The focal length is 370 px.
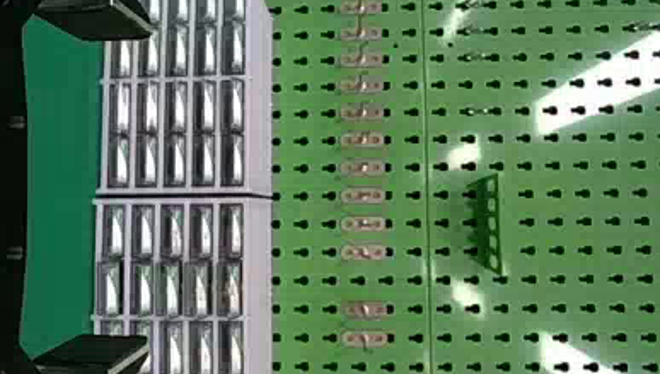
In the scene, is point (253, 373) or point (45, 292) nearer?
point (45, 292)

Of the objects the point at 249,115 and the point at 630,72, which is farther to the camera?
the point at 630,72

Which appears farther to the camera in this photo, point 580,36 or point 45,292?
point 580,36

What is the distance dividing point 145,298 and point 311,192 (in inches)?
12.00

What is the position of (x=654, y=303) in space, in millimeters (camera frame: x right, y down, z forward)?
(555, 199, 614)

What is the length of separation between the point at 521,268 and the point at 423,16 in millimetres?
485

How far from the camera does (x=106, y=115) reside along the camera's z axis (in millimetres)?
536

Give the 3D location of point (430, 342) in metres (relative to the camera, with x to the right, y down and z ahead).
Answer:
(0.174, 0.269, 0.632)

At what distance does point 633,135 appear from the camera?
25.30 inches

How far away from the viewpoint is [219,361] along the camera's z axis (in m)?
0.50

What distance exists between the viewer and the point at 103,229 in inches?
20.37

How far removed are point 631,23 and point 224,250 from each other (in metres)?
0.80

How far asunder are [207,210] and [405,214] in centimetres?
33.2

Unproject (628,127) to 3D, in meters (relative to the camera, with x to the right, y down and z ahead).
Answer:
(0.529, -0.106, 0.637)

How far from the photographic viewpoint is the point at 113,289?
0.50 meters

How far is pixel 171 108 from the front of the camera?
536mm

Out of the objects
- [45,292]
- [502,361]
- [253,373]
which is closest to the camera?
[45,292]

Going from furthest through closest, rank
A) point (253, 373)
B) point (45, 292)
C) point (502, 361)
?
1. point (502, 361)
2. point (253, 373)
3. point (45, 292)

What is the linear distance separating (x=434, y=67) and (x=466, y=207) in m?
0.26

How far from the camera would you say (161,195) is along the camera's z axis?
0.53 metres

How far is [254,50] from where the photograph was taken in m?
0.55

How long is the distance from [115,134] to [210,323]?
0.30 m

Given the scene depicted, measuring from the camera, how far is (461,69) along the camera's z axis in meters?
0.66
